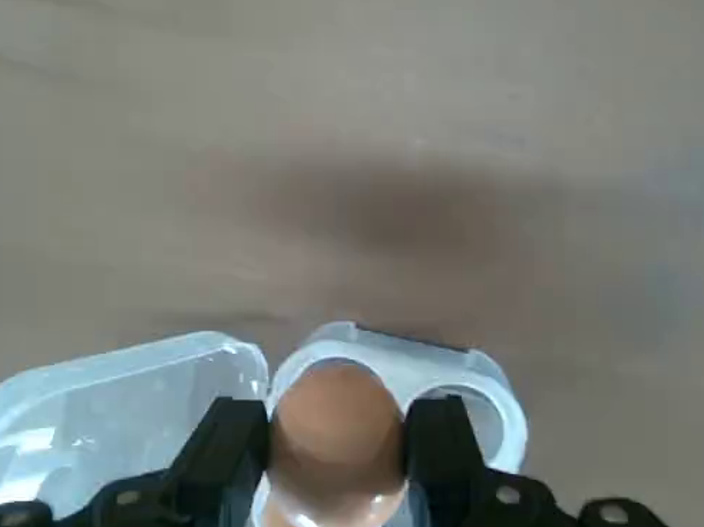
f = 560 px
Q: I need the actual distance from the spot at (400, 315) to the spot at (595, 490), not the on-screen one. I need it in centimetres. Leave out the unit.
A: 12
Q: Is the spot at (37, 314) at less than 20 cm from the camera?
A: No
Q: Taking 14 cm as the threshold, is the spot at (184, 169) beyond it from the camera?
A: Yes
